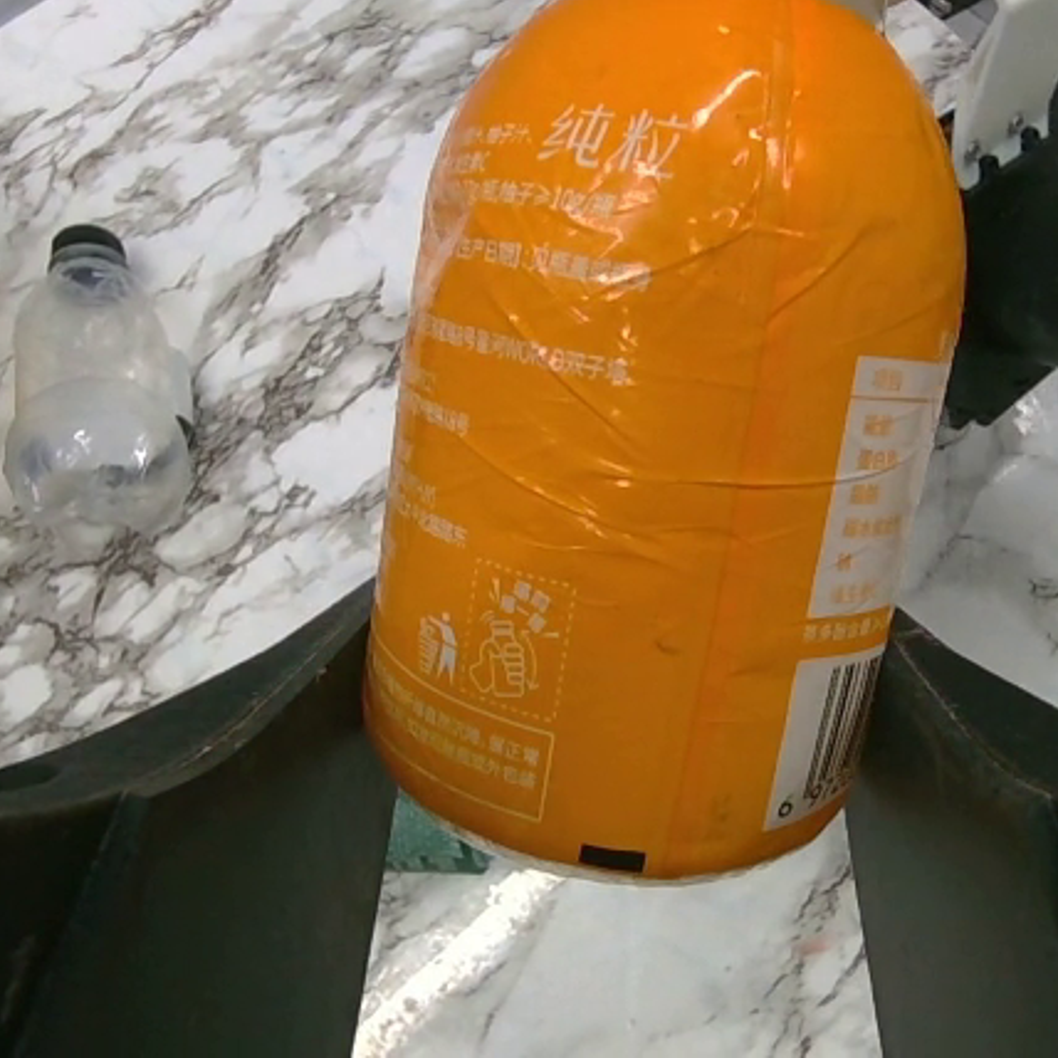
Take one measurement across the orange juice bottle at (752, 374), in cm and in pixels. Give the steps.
Real size ≈ 5.8 cm
Edges: (409, 325), (943, 402)
Size in pixels = sqrt((943 - 409)^2 + (402 - 325)^2) = 540 px
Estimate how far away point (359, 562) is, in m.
0.391
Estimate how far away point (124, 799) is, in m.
0.068
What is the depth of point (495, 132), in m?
0.094
